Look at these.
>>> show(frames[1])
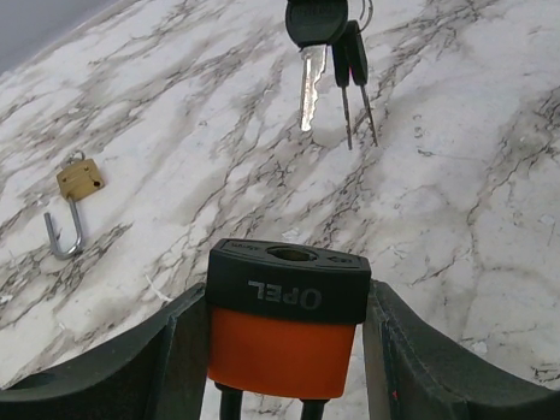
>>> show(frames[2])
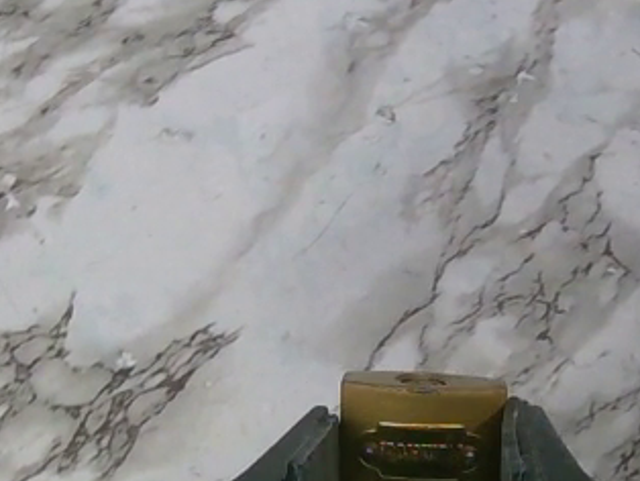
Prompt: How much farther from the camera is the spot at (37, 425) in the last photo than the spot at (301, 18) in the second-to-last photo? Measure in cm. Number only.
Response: 10.4

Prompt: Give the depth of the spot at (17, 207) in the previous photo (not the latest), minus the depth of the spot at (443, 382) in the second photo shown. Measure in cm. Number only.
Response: 23.4

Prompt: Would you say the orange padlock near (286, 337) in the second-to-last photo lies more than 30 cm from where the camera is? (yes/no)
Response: no

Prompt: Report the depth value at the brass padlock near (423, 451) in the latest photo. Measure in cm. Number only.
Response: 13.6

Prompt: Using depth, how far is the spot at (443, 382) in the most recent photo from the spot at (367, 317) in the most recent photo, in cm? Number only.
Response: 13.5

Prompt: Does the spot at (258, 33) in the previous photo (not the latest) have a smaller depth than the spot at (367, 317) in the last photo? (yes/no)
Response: no

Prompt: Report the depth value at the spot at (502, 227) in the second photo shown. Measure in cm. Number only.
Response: 29.0

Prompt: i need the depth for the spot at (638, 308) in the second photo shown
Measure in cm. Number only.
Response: 27.1

